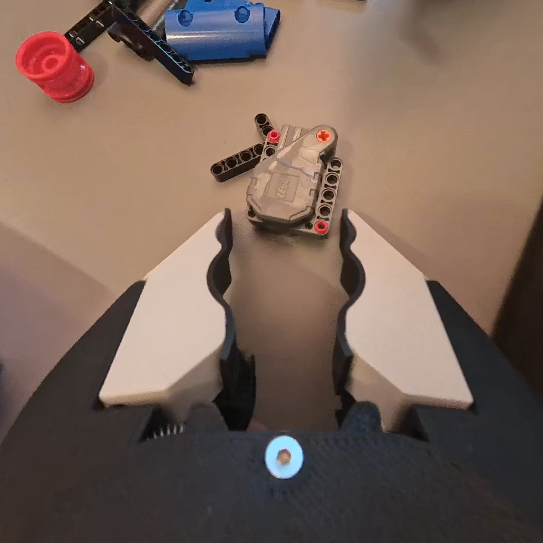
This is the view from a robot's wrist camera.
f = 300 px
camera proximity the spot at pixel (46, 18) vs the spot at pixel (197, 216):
The spot at pixel (197, 216).
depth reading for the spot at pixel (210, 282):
0.093 metres.
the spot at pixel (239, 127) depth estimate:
0.165 metres.
